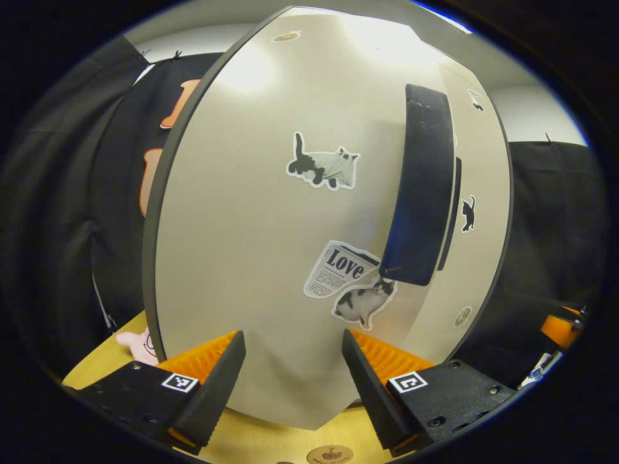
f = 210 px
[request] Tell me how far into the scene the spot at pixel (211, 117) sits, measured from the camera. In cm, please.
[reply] 11.9 cm.
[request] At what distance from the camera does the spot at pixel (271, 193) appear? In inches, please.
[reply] 5.1 in.
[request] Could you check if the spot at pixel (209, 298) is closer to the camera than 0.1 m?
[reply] No.
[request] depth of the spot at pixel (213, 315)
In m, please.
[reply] 0.137 m.
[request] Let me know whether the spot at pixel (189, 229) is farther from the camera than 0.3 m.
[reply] No.
